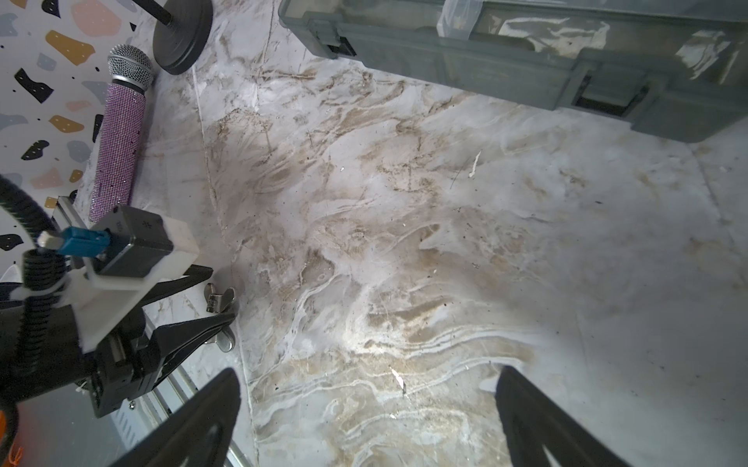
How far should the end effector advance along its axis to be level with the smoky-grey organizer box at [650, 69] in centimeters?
7.0
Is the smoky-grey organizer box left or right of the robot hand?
right
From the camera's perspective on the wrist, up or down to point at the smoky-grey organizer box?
up
